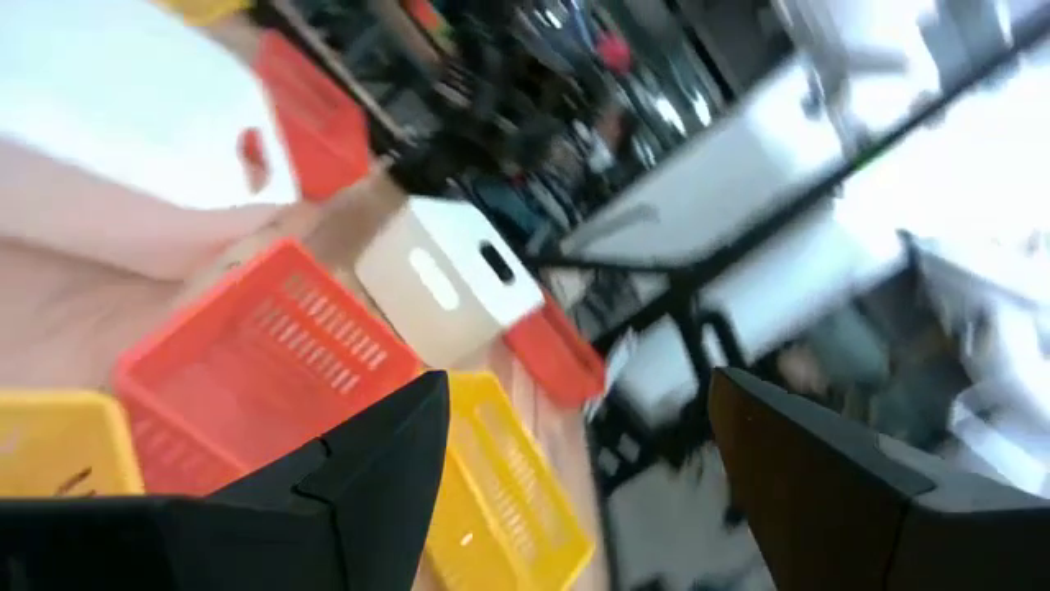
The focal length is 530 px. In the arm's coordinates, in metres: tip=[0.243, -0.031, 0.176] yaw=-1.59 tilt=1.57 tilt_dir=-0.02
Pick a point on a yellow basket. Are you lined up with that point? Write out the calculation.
Yellow basket: at (476, 552)
Where the gripper would land if lowered straight down: below the image
Error right in the image ~ 0.121 m
Error up in the image ~ 0.136 m
Image right, in the arm's axes = (cos(yaw), sin(yaw)) = (cos(-1.59), sin(-1.59)) = (-0.019, -1.000)
Image up, in the arm's axes = (-sin(yaw), cos(yaw)) = (1.000, -0.019)
Move = error right * image right + error up * image up = 0.121 * (-0.019, -1.000) + 0.136 * (1.000, -0.019) = (0.134, -0.124) m
Target = tip + move = (0.243, -0.031) + (0.134, -0.124) = (0.377, -0.155) m
Length of the move = sqrt(0.134**2 + (-0.124)**2) = 0.183 m
Lined up (within 0.02 m)? 0.183 >= 0.02, so no
